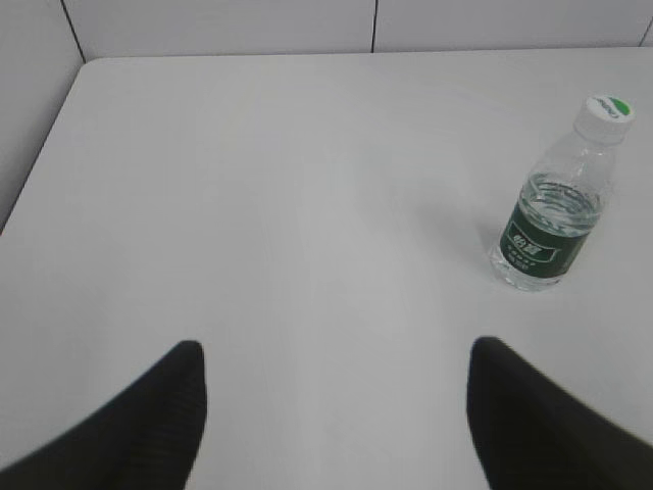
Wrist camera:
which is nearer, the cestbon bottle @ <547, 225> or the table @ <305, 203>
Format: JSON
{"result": "cestbon bottle"}
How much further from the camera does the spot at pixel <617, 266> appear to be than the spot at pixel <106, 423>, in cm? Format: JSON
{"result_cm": 37.2}
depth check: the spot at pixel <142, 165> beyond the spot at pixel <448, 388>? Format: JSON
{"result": true}
